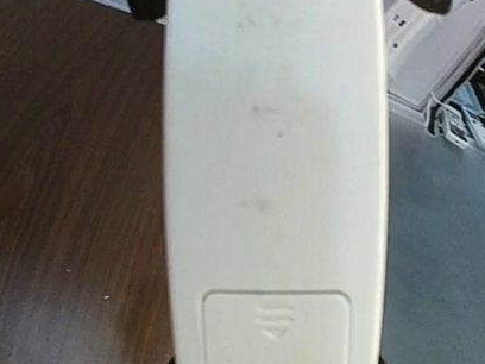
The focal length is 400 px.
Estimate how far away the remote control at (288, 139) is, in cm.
5.9
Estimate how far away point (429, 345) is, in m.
0.415
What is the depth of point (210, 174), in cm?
5.8
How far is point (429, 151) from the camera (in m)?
0.678
